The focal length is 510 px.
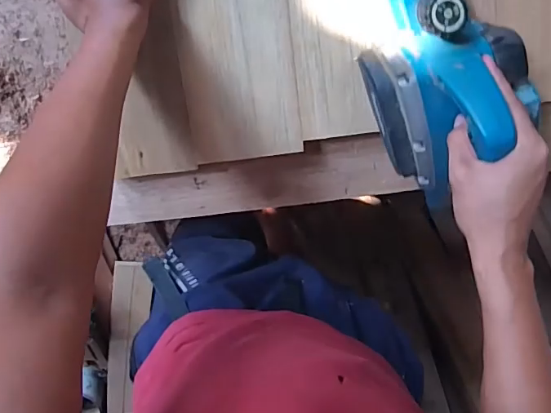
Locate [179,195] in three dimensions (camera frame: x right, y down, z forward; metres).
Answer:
(-0.109, -0.012, 0.566)

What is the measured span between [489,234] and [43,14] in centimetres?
47.5

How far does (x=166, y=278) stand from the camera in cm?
59.7

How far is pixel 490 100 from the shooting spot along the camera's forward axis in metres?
0.368

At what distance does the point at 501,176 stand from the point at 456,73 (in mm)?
94

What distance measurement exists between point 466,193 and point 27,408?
336 mm

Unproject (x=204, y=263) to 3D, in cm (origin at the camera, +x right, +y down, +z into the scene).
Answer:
(-8.6, 7.1, 61.2)

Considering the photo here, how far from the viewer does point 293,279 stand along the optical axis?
0.642 metres

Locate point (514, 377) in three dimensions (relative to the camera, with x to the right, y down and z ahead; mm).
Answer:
(193, 145, 363)

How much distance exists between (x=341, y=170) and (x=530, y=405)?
32.5 cm

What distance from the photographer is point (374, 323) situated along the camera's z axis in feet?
2.091

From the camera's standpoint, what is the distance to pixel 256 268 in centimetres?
62.3

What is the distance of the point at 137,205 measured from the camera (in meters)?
0.571

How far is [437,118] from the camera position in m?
0.428

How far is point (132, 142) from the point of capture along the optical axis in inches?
19.70

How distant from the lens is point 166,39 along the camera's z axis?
1.499ft
